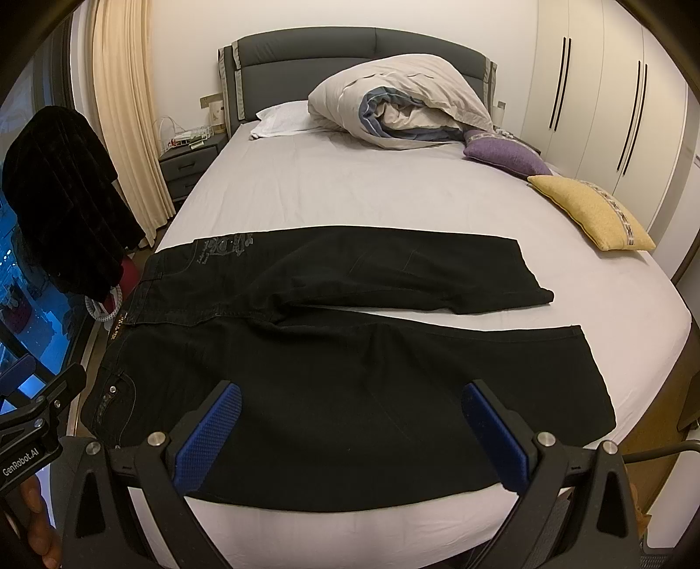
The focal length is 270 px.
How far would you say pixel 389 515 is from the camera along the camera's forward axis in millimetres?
182

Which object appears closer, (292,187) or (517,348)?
(517,348)

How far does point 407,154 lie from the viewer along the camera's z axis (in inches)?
33.69

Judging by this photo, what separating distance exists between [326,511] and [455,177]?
2.761 feet

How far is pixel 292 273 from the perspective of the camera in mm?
375

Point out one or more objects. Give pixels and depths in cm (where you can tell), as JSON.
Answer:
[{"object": "purple cushion", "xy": [503, 157], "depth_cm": 82.7}, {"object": "bed", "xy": [350, 192], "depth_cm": 61.1}, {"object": "bundled duvet", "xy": [402, 96], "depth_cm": 81.7}, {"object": "yellow cushion", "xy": [590, 211]}, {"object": "white pillow", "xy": [280, 115], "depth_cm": 121.8}]

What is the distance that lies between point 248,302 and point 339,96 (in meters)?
0.977

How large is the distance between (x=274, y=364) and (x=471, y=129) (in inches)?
54.52

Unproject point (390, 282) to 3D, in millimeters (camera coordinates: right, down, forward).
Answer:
(61, -23, 370)

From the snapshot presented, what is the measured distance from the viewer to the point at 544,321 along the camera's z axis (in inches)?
13.20

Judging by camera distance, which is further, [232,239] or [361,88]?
[361,88]

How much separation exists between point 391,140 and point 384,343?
0.880m

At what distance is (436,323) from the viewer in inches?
13.34

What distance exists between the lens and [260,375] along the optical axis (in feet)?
0.920

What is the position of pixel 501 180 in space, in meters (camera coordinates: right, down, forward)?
(0.517, -0.393, 0.730)

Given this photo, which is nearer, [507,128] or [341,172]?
[341,172]

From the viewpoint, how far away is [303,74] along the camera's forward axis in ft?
4.303

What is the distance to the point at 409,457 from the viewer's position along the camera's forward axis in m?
0.220
